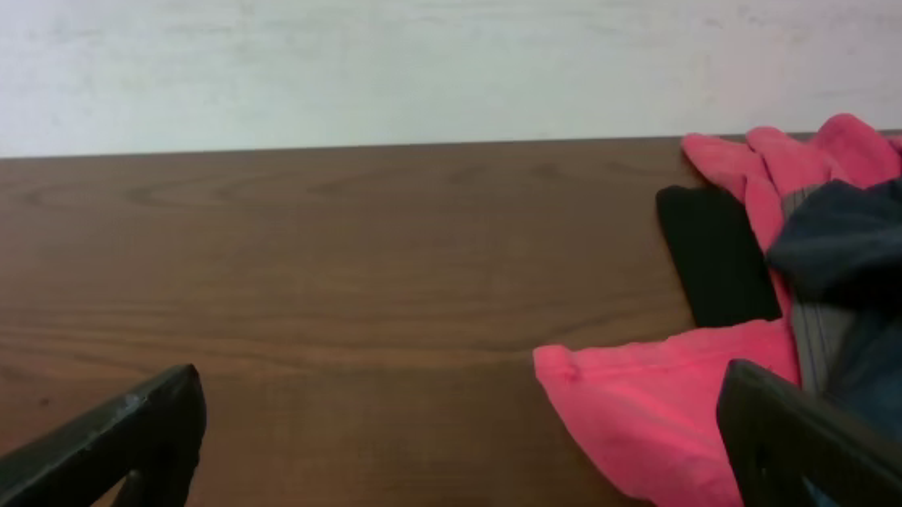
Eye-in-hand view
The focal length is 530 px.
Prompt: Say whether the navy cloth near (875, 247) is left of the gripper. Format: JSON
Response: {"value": false}

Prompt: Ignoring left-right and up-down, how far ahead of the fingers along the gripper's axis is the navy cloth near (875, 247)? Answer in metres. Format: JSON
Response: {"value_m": 0.165}

